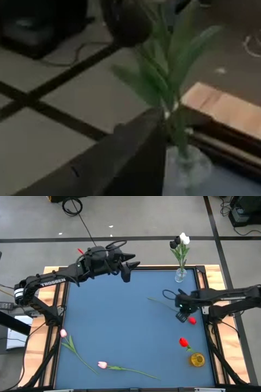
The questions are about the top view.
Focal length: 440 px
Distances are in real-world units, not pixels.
### How far is point (221, 181) from point (187, 106)? No need to be exact. Spell it out.
Seventeen centimetres

### depth of point (47, 161)
No need to be exact. Spell it out.
One hundred eighty-four centimetres

### Are the camera and point (187, 106) more than 140 centimetres apart?
No

### Need depth of point (74, 104) from the camera. No need to be exact. Spell it out.
Two hundred fifteen centimetres

### Give me the depth of point (221, 181). No need to be exact. Spell it out.
Sixty-three centimetres

